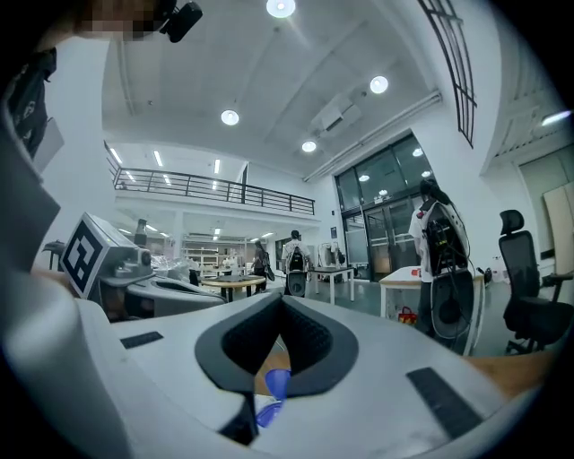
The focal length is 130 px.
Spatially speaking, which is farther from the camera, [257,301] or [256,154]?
[256,154]

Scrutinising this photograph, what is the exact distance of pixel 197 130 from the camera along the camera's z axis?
3.328m

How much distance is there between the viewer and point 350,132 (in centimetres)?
366.7

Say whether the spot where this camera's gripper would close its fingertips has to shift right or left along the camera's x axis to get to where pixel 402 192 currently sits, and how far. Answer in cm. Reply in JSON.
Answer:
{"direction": "right", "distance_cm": 324.2}

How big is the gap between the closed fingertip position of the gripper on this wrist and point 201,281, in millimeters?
2028

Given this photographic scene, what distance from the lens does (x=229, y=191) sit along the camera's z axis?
4.181m

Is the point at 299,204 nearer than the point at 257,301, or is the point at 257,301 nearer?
the point at 257,301

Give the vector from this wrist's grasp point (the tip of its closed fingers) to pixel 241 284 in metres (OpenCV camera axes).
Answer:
(-0.536, 0.672, 1.501)

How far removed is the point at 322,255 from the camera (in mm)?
4607

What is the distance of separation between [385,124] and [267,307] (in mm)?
4902

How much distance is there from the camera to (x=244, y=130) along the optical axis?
389.6cm

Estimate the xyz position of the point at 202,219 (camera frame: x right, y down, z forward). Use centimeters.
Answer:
(-256.4, -26.8, 384.8)

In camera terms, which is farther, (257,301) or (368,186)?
(368,186)

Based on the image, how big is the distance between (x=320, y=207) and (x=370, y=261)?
8.788 feet

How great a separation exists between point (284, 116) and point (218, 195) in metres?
3.260

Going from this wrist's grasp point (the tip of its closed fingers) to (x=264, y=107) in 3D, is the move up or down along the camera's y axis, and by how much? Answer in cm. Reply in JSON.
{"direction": "up", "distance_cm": 365.1}

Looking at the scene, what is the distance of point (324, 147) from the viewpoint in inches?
176.38

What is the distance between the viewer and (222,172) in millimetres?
5376

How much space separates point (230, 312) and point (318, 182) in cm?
580.5

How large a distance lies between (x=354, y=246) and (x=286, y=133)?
4550 mm

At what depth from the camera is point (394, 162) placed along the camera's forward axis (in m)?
3.114

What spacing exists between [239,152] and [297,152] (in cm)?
225.2

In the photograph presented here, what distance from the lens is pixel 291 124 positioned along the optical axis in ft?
12.511

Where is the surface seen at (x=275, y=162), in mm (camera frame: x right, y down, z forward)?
(-328, -2479, 4852)

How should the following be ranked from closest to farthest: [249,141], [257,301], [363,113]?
[257,301] → [363,113] → [249,141]

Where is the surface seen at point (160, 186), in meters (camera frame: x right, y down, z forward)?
(-3.748, -1.243, 3.172)

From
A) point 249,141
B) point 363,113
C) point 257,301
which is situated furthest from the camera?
point 249,141
